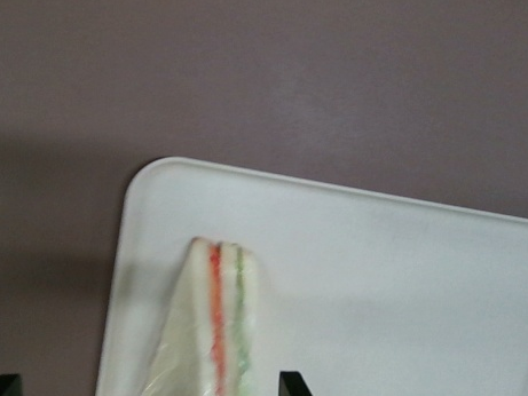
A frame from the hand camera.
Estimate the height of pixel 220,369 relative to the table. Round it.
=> 0.02 metres
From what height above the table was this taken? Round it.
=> 0.32 metres
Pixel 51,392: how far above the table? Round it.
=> 0.00 metres
